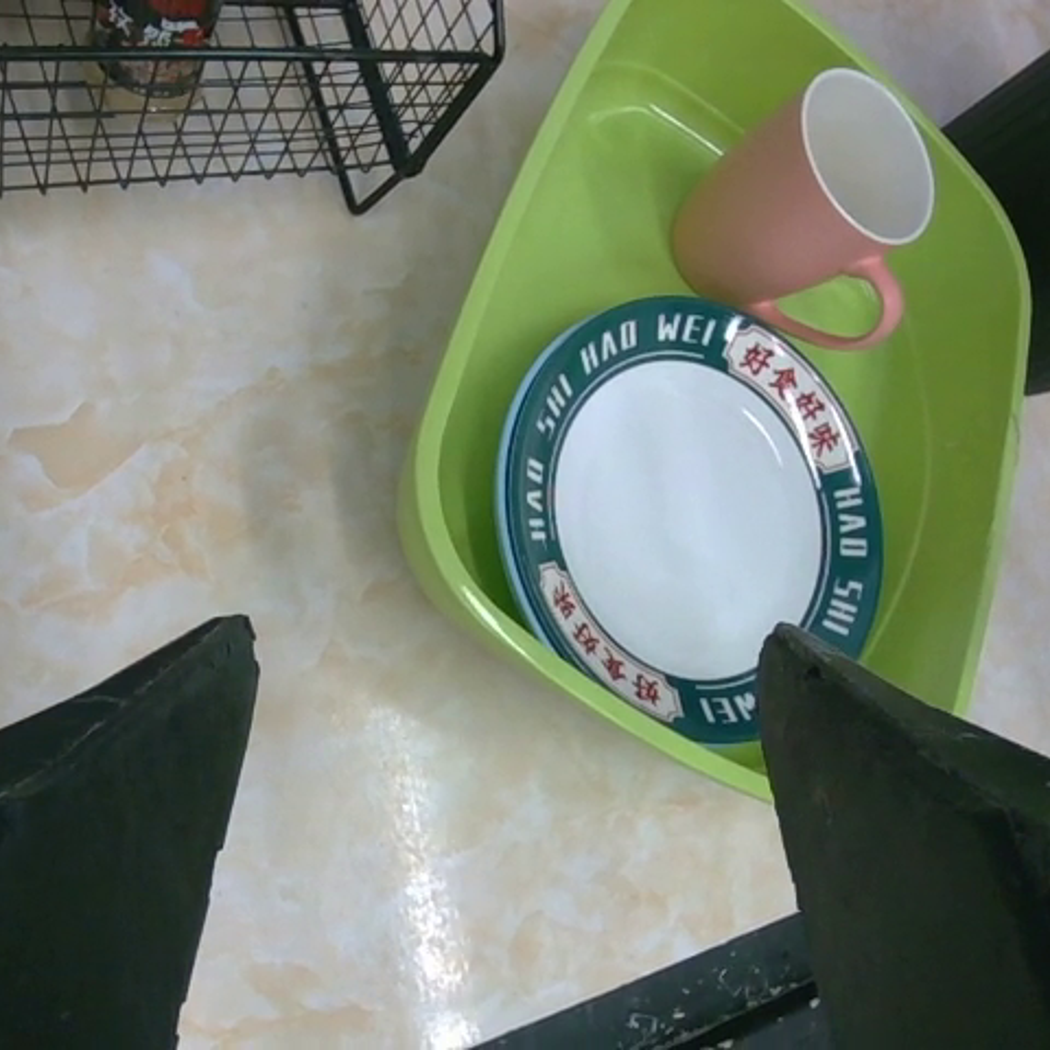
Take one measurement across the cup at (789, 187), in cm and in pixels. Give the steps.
Actual size ≈ 9.2 cm
Endpoints: (723, 158), (911, 241)
Size in the image = sqrt((911 - 723)^2 + (241 - 158)^2) = 206 px
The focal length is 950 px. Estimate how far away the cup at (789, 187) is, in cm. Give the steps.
Distance = focal length * actual size / size in the image = 950 * 9.2 / 206 = 42.4 cm
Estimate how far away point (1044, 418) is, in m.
0.623
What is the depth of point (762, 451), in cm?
46.0
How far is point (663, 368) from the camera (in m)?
0.439
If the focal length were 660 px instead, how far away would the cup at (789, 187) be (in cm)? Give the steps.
Distance = focal length * actual size / size in the image = 660 * 9.2 / 206 = 29.5 cm
